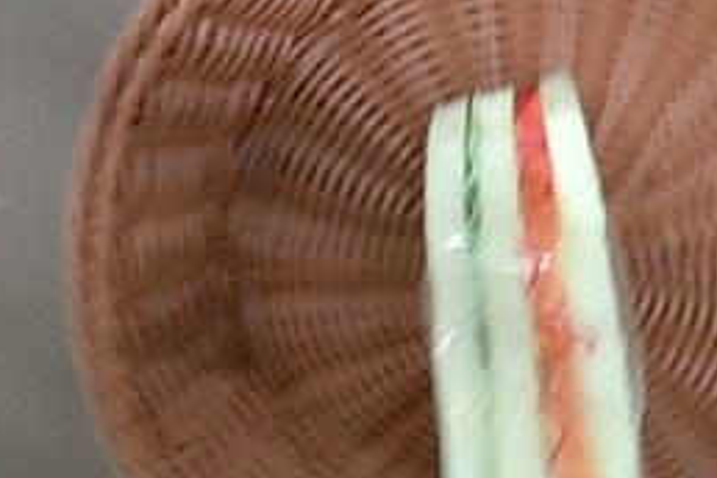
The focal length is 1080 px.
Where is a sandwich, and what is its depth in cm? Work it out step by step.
Location: (532, 357)
Edges: (435, 382), (637, 367)
Apparent span = sqrt((637 - 435)^2 + (382 - 367)^2) = 203 px
Real span: about 5.3 cm
Distance from the camera = focal length * real span / apparent span = 1080 * 5.3 / 203 = 28.2 cm
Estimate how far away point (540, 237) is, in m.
0.300
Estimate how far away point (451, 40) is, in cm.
35.2
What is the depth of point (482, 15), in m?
0.350
